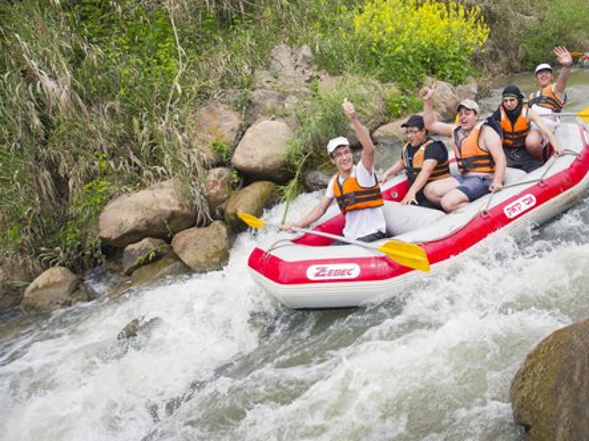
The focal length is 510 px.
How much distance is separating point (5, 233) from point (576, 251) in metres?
5.07

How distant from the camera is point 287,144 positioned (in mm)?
5590

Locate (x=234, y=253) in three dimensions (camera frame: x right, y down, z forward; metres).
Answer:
(-0.56, 0.31, 5.02)

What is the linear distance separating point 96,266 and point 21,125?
1.61m

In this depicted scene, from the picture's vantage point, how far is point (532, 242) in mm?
4045

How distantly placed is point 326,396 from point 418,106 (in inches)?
187

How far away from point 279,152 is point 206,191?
0.89 meters

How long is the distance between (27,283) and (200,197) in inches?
69.4

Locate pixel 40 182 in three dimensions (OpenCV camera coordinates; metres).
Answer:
(-2.51, -0.39, 5.34)

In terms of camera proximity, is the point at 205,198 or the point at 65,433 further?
the point at 205,198

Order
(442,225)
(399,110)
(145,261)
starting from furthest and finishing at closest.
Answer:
(399,110) → (145,261) → (442,225)

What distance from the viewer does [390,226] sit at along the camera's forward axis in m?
4.17

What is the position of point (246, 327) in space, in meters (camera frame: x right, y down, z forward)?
(-0.34, 0.78, 3.85)

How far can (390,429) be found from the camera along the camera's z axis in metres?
2.48

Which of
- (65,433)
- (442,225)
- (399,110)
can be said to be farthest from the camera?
(399,110)

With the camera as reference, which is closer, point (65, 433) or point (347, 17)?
point (65, 433)

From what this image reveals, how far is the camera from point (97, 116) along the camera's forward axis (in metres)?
5.55

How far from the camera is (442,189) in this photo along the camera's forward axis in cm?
426

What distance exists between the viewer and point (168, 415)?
3.13 meters

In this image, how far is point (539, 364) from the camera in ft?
6.83

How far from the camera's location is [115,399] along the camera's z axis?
3.33 m

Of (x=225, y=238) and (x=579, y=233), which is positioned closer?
(x=579, y=233)

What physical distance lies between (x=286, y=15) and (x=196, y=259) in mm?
4122
